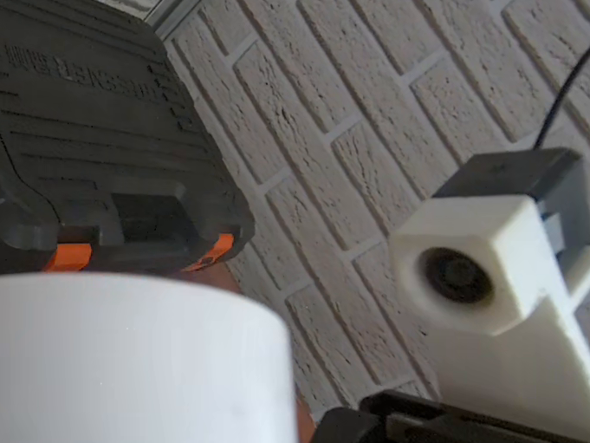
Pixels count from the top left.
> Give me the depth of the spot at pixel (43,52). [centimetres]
I'd estimate 45.8 centimetres.
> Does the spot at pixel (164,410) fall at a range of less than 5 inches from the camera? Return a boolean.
True
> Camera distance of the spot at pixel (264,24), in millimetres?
Estimated at 775 millimetres.
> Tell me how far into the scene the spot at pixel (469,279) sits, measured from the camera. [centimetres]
Depth: 20.2 centimetres.
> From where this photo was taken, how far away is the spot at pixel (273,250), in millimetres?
About 797 millimetres.
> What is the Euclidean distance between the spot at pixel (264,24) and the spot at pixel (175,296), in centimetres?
Best guess: 74.2 centimetres.
